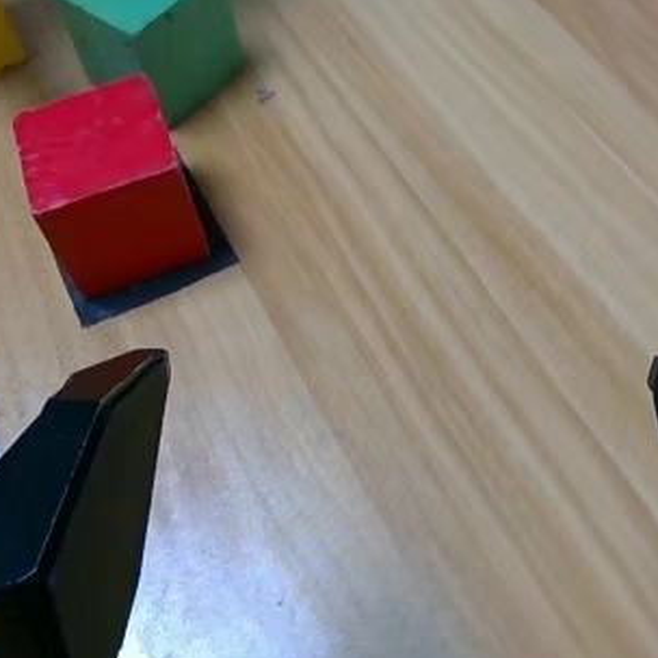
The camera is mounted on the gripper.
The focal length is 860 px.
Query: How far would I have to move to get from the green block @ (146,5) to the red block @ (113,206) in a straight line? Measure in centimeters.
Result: around 7.4 cm
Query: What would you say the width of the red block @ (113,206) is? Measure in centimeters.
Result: around 3.9 cm
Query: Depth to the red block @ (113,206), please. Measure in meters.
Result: around 0.225 m
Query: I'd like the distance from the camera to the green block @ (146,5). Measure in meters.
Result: around 0.258 m
